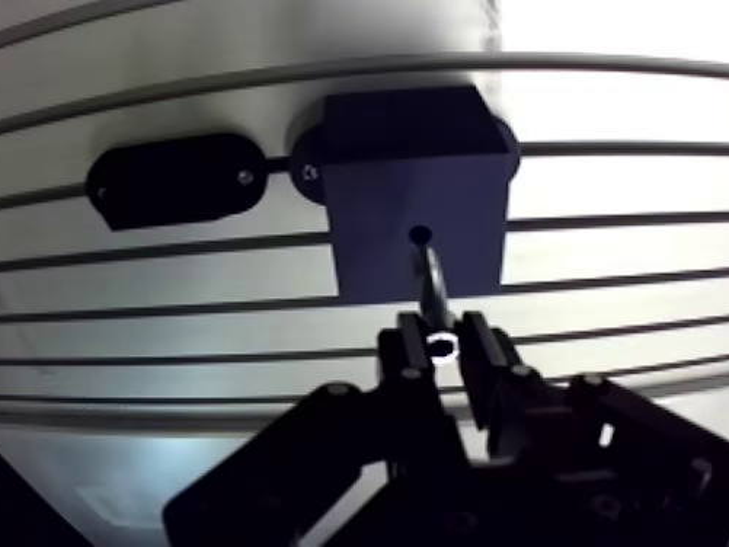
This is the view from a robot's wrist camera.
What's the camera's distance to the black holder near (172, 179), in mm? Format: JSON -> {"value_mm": 274}
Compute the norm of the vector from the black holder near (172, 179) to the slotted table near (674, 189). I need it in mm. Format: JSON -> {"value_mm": 287}
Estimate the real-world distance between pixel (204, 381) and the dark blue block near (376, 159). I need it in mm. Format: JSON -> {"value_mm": 262}
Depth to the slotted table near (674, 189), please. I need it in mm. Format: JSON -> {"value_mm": 297}
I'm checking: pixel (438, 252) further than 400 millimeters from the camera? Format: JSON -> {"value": false}
